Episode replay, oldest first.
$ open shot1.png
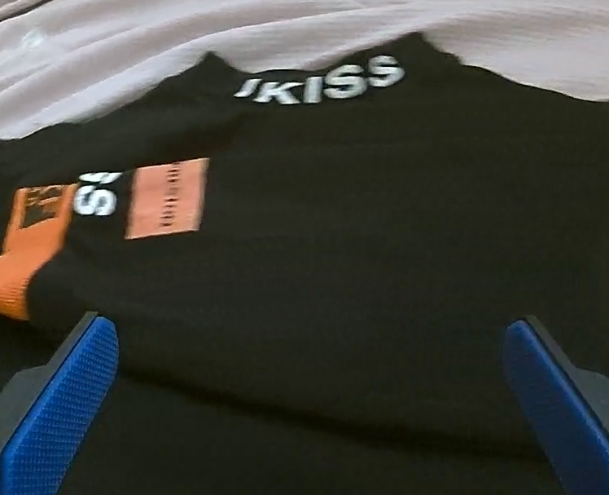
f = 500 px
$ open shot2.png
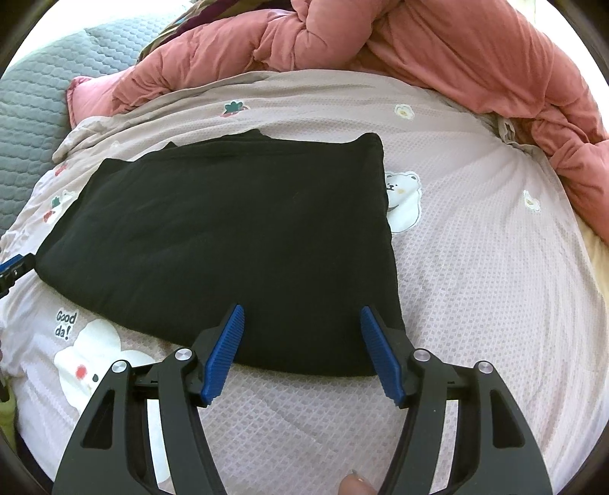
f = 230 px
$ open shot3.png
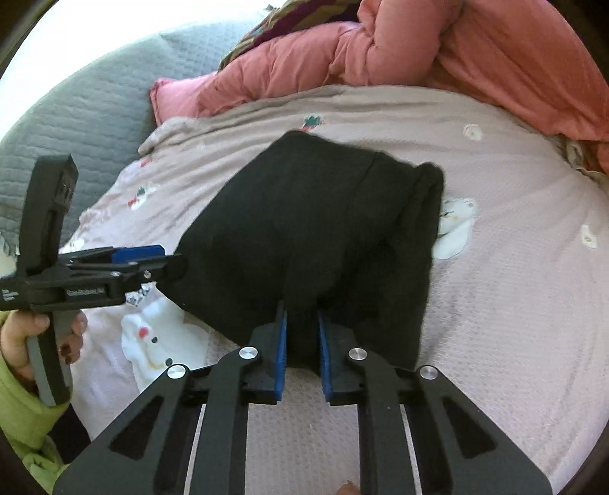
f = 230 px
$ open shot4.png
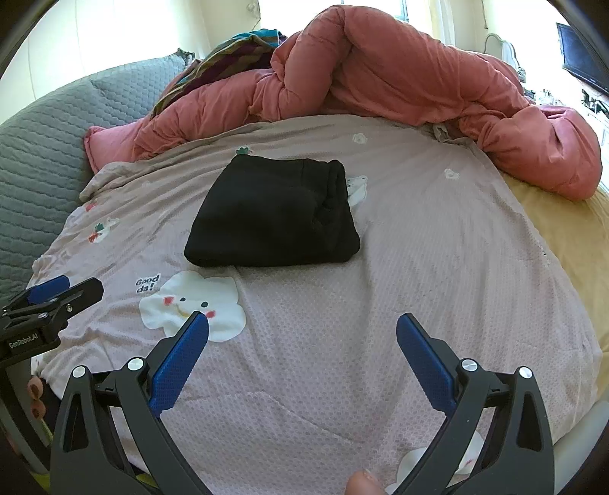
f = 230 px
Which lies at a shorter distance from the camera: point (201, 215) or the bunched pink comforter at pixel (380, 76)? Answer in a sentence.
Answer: Point (201, 215) and the bunched pink comforter at pixel (380, 76) differ in depth, and the closer of them is point (201, 215).
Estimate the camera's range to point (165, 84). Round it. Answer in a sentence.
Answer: The distance from the camera to point (165, 84) is 106cm.
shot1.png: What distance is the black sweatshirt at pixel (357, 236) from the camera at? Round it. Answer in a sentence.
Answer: In camera coordinates, the black sweatshirt at pixel (357, 236) has a depth of 21cm.
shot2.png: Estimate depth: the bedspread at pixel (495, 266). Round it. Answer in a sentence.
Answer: The distance from the camera to the bedspread at pixel (495, 266) comes out to 14cm.
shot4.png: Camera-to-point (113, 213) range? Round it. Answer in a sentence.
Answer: The camera is separated from point (113, 213) by 45cm.
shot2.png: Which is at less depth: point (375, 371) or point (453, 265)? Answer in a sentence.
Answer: Looking at point (375, 371) and point (453, 265), the camera sits closer to point (375, 371).
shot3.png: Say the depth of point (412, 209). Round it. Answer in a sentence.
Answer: Seen from the camera, point (412, 209) lies at a depth of 17cm.
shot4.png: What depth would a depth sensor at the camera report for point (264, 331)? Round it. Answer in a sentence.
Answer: Looking through the camera, point (264, 331) is about 21cm away.
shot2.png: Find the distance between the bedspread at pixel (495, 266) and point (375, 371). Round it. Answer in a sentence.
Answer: Measured in 3D, the distance from the bedspread at pixel (495, 266) to point (375, 371) is 13cm.
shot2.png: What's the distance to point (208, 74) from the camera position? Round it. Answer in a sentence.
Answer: Point (208, 74) has a depth from the camera of 37cm.
